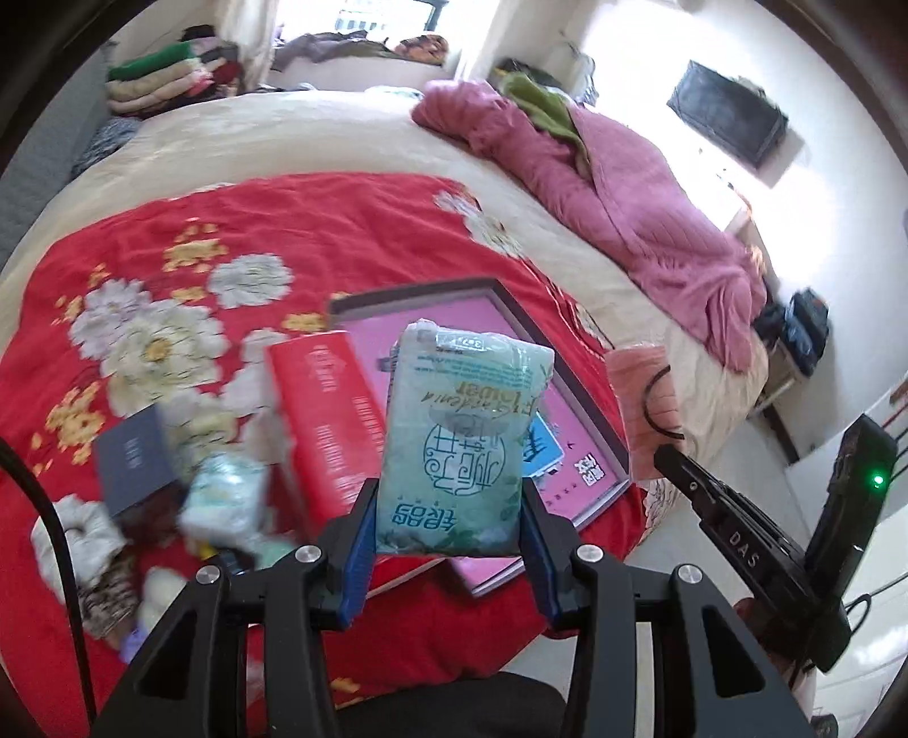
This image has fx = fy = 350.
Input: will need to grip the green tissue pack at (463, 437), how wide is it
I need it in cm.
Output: approx. 4 cm
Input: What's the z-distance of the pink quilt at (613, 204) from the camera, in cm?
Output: approx. 69 cm
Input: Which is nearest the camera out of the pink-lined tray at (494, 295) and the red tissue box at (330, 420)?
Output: the red tissue box
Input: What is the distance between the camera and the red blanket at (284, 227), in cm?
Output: approx. 42 cm
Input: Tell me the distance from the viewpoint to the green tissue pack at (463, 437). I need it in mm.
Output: approx. 103 mm
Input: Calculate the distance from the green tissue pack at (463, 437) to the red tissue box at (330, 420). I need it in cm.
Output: approx. 13 cm
